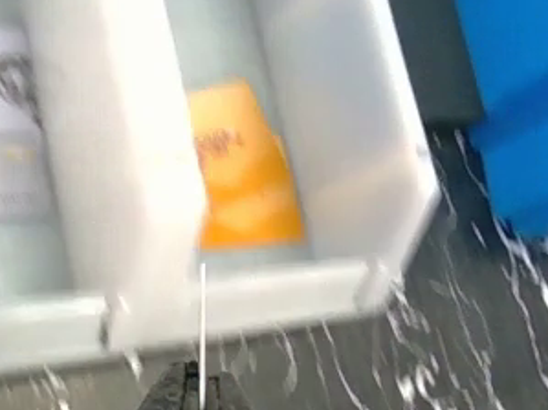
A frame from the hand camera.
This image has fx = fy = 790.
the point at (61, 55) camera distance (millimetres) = 302
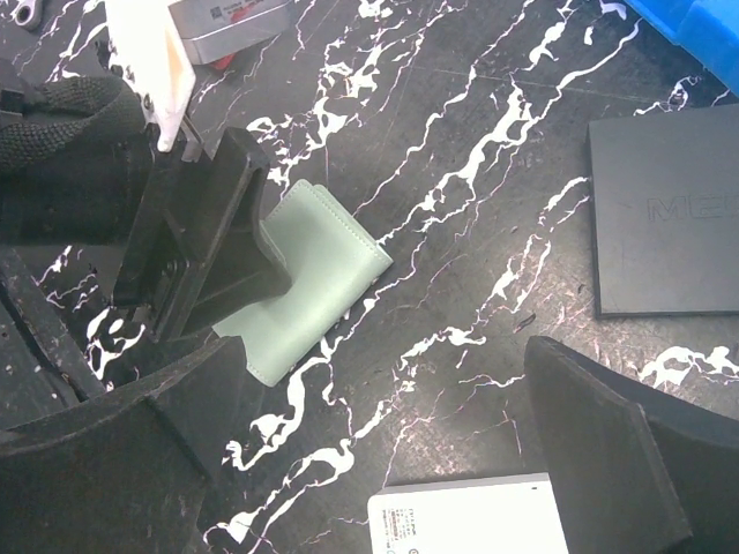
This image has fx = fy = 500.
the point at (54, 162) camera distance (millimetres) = 173
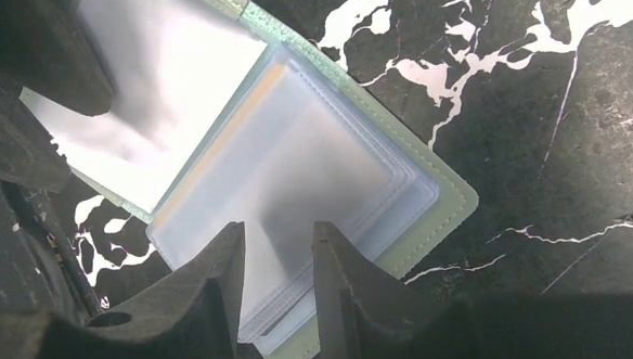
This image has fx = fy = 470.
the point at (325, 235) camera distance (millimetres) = 127
